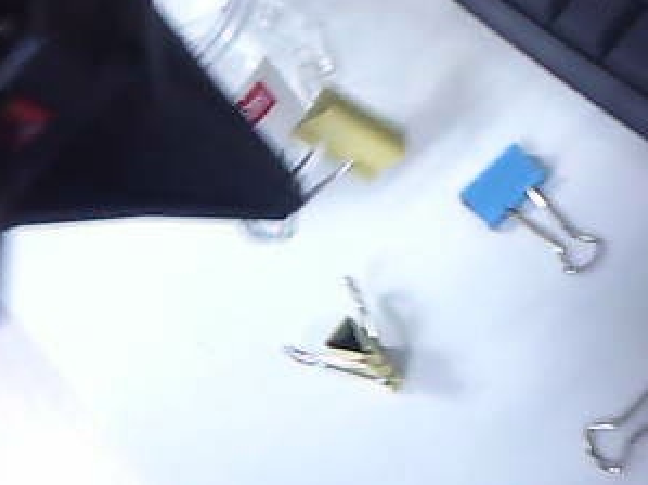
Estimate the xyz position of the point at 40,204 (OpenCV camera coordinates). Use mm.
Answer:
(-59, -8, 212)

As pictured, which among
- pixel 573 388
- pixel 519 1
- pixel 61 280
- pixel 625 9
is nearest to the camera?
pixel 573 388

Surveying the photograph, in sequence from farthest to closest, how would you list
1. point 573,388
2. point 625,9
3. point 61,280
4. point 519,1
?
point 61,280, point 519,1, point 625,9, point 573,388

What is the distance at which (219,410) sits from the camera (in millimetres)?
328

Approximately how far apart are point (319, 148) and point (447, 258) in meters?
0.08

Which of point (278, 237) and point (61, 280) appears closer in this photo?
point (278, 237)

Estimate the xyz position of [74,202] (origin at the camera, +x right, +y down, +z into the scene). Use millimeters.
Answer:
(-53, -9, 217)

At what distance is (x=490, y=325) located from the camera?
0.985ft

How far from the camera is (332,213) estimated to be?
0.34 meters

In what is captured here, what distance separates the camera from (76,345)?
1.202 ft

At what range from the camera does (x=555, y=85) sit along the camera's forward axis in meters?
0.33

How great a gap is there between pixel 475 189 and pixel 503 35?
0.197ft

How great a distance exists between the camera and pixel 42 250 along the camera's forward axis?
0.40 metres

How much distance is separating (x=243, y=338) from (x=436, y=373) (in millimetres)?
71

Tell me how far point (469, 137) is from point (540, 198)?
39 mm

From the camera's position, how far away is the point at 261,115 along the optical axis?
340mm

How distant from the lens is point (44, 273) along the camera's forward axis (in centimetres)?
38.9

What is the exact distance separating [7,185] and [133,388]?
178 mm

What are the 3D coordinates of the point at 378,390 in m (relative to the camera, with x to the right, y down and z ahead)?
(0.017, 0.046, 0.307)

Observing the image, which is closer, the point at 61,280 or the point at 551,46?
the point at 551,46

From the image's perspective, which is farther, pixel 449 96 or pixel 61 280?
pixel 61 280

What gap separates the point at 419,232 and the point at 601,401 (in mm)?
84

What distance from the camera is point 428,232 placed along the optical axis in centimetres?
32.4
